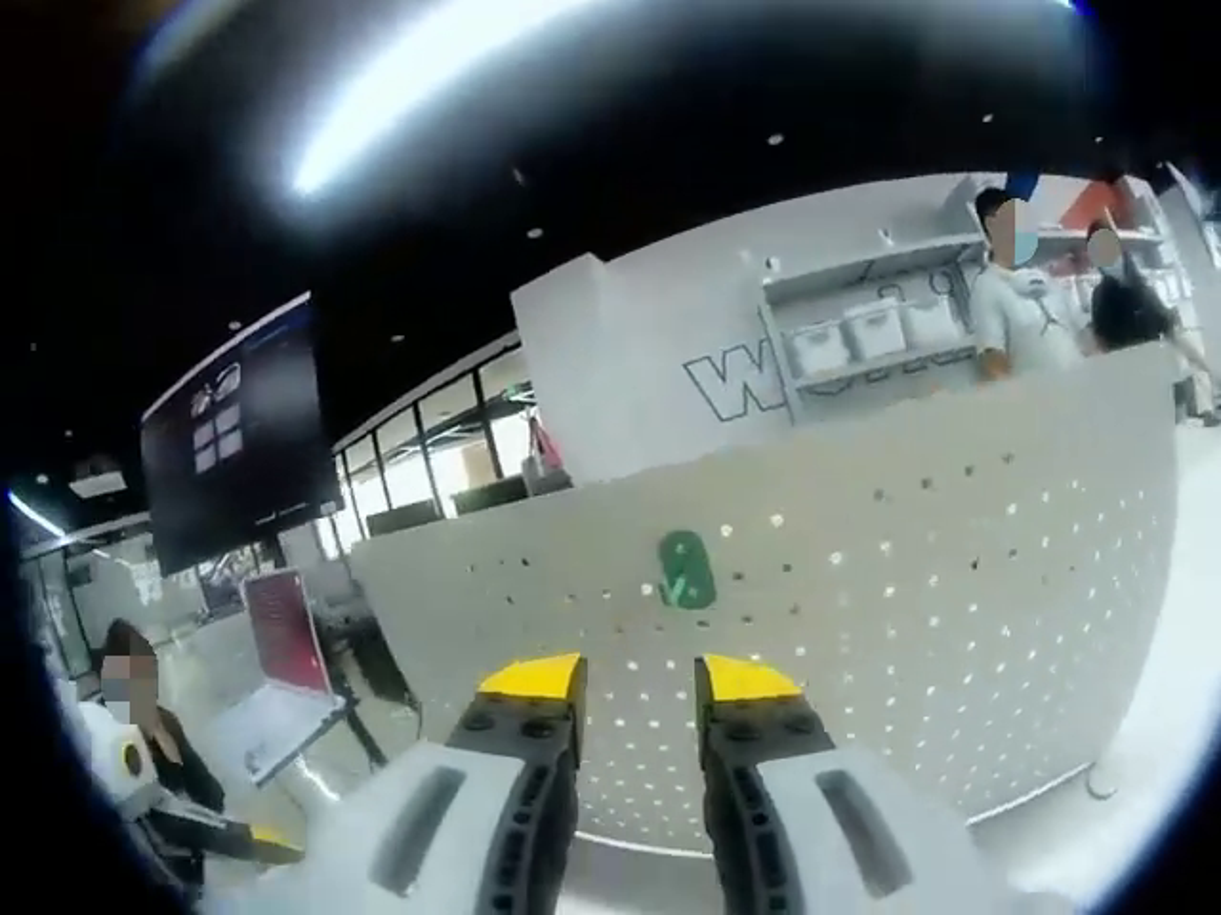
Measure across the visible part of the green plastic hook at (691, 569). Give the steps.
Real span ≈ 2.7 cm
Endpoints: (660, 571), (709, 568)
Span in pixels = sqrt((709 - 660)^2 + (571 - 568)^2) = 49 px
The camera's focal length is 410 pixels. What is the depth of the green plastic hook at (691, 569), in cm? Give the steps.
Depth = focal length * real span / span in pixels = 410 * 2.7 / 49 = 22.6 cm
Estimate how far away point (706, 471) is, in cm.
19.6
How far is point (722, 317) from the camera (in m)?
2.55
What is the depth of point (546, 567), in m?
0.24
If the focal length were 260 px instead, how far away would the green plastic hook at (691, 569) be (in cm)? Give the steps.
Depth = focal length * real span / span in pixels = 260 * 2.7 / 49 = 14.3 cm
